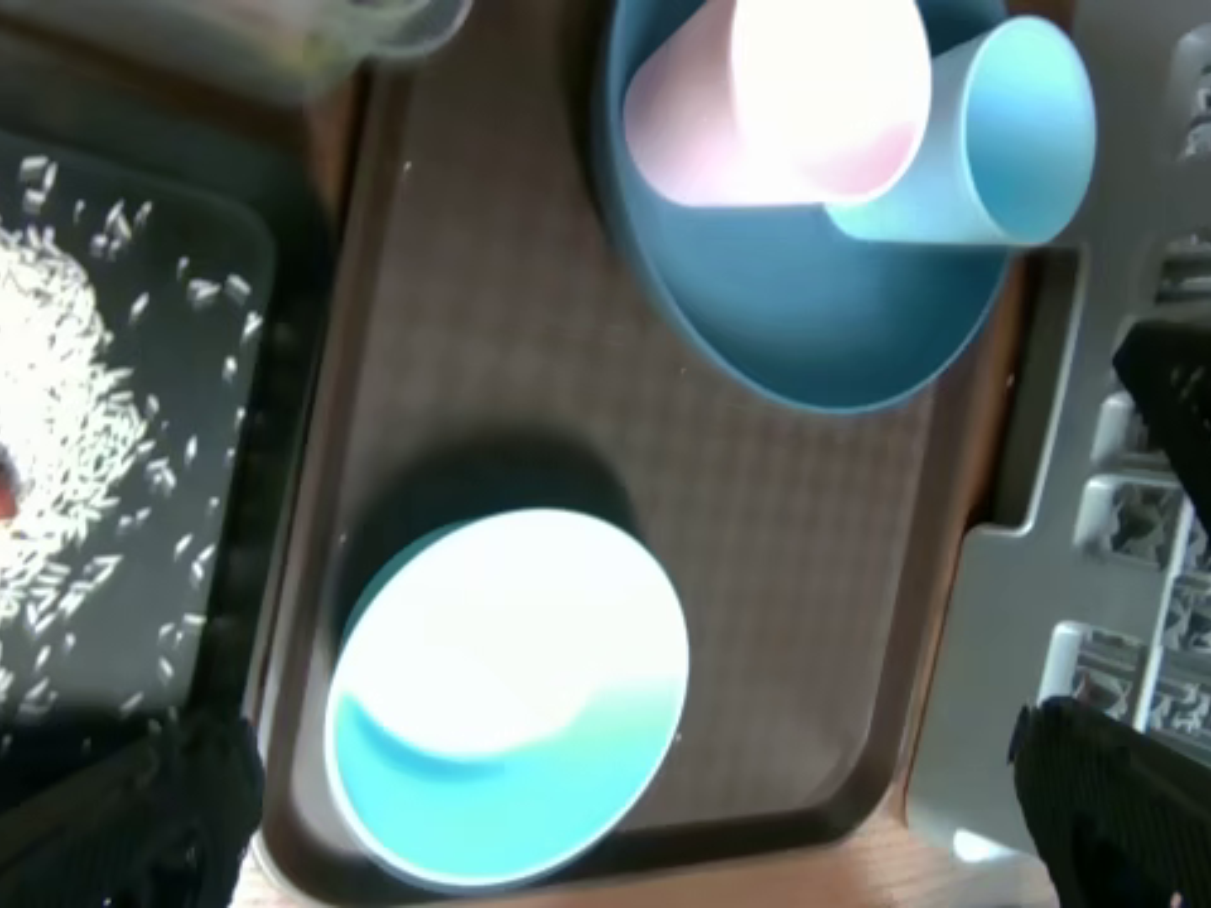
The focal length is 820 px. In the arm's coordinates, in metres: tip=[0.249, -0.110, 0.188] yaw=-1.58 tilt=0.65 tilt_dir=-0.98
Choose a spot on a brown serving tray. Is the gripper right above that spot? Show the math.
Brown serving tray: at (515, 392)
Going straight down, the gripper lands at: (306, 507)
Error right in the image ≈ 0.072 m
Error up in the image ≈ 0.035 m
Image right, in the arm's axes = (cos(yaw), sin(yaw)) = (cos(-1.58), sin(-1.58)) = (-0.009, -1.000)
Image up, in the arm's axes = (-sin(yaw), cos(yaw)) = (1.000, -0.009)
Move = error right × image right + error up × image up = 0.072 × (-0.009, -1.000) + 0.035 × (1.000, -0.009) = (0.034, -0.072) m
Target = tip + move = (0.249, -0.110) + (0.034, -0.072) = (0.283, -0.182) m
Length of the move = √(0.034² + (-0.072)²) = 0.080 m
Lined up (within 0.02 m)? 0.080 ≥ 0.02, so no
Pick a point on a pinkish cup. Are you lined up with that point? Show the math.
Pinkish cup: at (753, 79)
Going straight down, the gripper lands at: (306, 507)
Error right in the image ≈ 0.106 m
Error up in the image ≈ 0.123 m
Image right, in the arm's axes = (cos(yaw), sin(yaw)) = (cos(-1.58), sin(-1.58)) = (-0.009, -1.000)
Image up, in the arm's axes = (-sin(yaw), cos(yaw)) = (1.000, -0.009)
Move = error right × image right + error up × image up = 0.106 × (-0.009, -1.000) + 0.123 × (1.000, -0.009) = (0.122, -0.107) m
Target = tip + move = (0.249, -0.110) + (0.122, -0.107) = (0.371, -0.217) m
Length of the move = √(0.122² + (-0.107)²) = 0.162 m
Lined up (within 0.02 m)? 0.162 ≥ 0.02, so no
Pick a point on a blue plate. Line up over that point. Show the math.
Blue plate: at (836, 316)
Going straight down, the gripper lands at: (306, 507)
Error right in the image ≈ 0.214 m
Error up in the image ≈ 0.066 m
Image right, in the arm's axes = (cos(yaw), sin(yaw)) = (cos(-1.58), sin(-1.58)) = (-0.009, -1.000)
Image up, in the arm's axes = (-sin(yaw), cos(yaw)) = (1.000, -0.009)
Move = error right × image right + error up × image up = 0.214 × (-0.009, -1.000) + 0.066 × (1.000, -0.009) = (0.064, -0.215) m
Target = tip + move = (0.249, -0.110) + (0.064, -0.215) = (0.313, -0.325) m
Length of the move = √(0.064² + (-0.215)²) = 0.224 m
Lined up before the move (within 0.02 m)? 0.224 ≥ 0.02, so no
